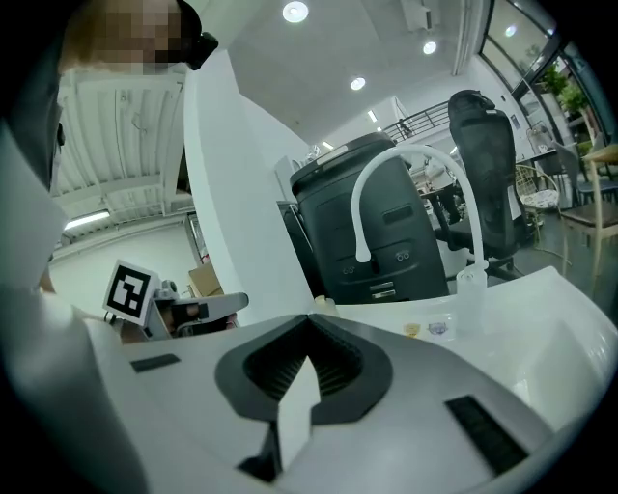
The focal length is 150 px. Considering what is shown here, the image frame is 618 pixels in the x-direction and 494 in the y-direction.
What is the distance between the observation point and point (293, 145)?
7.976 feet

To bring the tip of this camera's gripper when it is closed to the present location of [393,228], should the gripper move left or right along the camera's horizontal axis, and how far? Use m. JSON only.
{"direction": "right", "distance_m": 0.325}

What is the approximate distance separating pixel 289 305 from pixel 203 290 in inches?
43.46

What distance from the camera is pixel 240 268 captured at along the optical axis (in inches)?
14.69

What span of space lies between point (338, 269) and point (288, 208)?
0.590 metres

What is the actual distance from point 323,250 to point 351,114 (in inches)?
225.05

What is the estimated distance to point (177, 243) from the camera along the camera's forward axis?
2515 millimetres

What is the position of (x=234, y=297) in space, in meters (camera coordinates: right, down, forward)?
(-0.096, 0.068, 0.165)

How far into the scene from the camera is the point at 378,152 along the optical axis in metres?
0.484

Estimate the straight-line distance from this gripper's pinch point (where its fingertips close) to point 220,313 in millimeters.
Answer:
117

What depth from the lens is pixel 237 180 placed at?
42.3 centimetres

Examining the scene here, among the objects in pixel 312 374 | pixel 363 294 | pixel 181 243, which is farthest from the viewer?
pixel 181 243

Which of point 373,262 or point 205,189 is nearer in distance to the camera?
point 205,189

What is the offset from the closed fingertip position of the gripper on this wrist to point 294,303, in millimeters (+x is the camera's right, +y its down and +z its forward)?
(-46, 153, 375)

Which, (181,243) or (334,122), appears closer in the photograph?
(181,243)

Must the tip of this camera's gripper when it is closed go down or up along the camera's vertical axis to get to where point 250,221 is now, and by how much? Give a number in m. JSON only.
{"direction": "up", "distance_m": 0.123}

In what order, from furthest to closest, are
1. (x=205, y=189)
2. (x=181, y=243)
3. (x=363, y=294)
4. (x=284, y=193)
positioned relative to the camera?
(x=181, y=243) > (x=284, y=193) > (x=363, y=294) > (x=205, y=189)

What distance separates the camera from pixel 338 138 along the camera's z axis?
4637mm

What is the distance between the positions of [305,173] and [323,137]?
555.0cm

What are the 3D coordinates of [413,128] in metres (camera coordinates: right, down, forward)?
(3.325, -3.711, 3.357)

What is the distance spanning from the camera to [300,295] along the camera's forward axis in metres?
0.512

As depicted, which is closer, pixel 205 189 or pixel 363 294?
pixel 205 189

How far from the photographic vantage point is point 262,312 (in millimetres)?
383

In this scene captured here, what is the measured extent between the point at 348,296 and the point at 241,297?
0.566m

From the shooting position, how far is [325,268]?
0.677 metres

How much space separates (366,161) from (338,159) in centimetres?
11.2

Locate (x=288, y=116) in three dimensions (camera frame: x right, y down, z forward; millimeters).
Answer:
(-660, -3822, 3508)
